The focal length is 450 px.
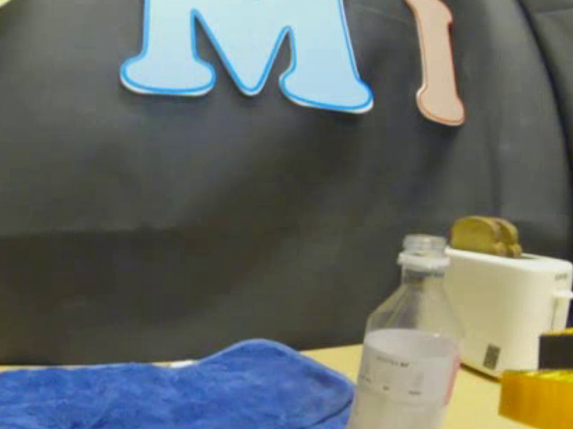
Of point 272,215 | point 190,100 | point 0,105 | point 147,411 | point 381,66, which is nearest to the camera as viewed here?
point 147,411

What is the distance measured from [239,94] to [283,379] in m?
0.417

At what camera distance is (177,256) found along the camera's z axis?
55.7 cm

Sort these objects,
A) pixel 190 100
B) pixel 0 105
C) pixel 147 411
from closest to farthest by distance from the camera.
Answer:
pixel 147 411
pixel 0 105
pixel 190 100

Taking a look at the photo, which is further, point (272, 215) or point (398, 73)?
point (398, 73)

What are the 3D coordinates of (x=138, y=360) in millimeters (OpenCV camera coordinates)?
(-190, 220, 537)

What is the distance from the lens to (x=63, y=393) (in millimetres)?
346

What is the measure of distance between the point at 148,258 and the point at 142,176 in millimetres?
119

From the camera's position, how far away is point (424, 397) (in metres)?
0.230

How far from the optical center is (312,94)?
2.118ft

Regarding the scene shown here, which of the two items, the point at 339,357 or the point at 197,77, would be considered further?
the point at 339,357

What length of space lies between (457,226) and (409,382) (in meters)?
0.454

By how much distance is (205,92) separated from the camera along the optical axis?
573 millimetres

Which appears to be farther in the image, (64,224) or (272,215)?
(272,215)

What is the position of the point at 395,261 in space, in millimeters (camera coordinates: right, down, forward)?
(183, 81, 724)

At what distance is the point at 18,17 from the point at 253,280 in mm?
517

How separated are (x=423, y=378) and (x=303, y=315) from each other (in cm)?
43.2

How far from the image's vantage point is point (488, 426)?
0.389m

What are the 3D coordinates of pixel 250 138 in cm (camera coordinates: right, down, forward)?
(-4.5, -11.8, 60.3)

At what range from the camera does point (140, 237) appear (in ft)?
1.744

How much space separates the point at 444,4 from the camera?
81.4cm

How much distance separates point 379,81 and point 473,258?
348 millimetres

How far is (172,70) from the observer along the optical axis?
0.551 m
